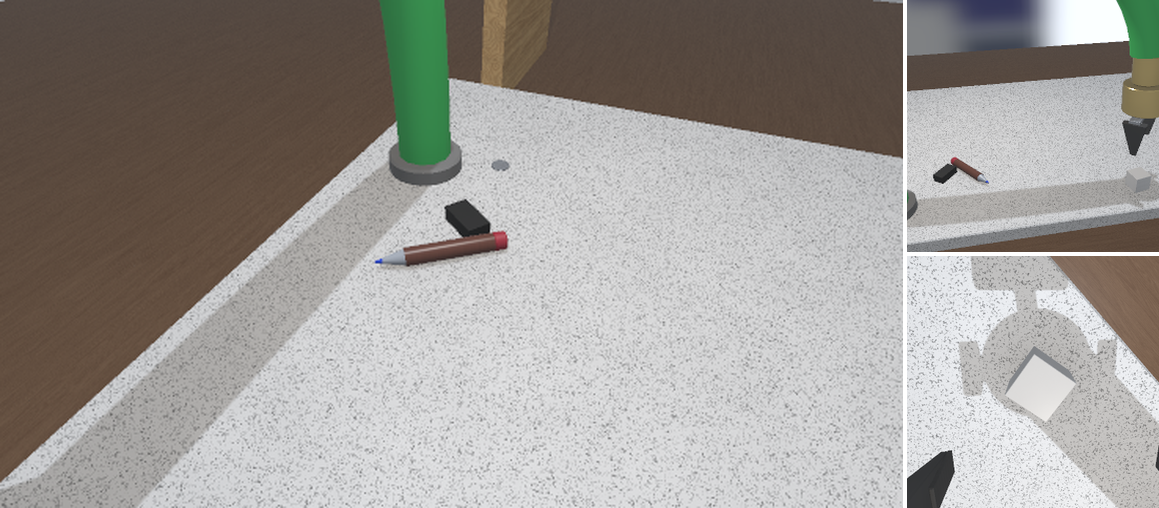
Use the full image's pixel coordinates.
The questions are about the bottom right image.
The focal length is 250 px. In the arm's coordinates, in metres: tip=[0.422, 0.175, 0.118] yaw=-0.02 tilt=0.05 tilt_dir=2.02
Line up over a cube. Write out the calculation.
Cube: pixel (1040, 384)
Going straight down, the gripper lands at: (1047, 397)
Gap right in the picture ≈ -0.005 m
Gap up in the picture ≈ 0.009 m
Picture right, in the arm's axes = (cos(yaw), sin(yaw)) = (cos(-0.02), sin(-0.02)) = (1.000, -0.020)
Picture up, in the arm's axes = (-sin(yaw), cos(yaw)) = (0.020, 1.000)
Move = gap right × picture right + gap up × picture up = -0.005 × (1.000, -0.020) + 0.009 × (0.020, 1.000) = (-0.005, 0.009) m
New position = tip + move = (0.422, 0.175) + (-0.005, 0.009) = (0.417, 0.184) m
Length of the move = √((-0.005)² + 0.009²) = 0.010 m
Already lined up (within 0.02 m)? 0.010 < 0.02, so yes
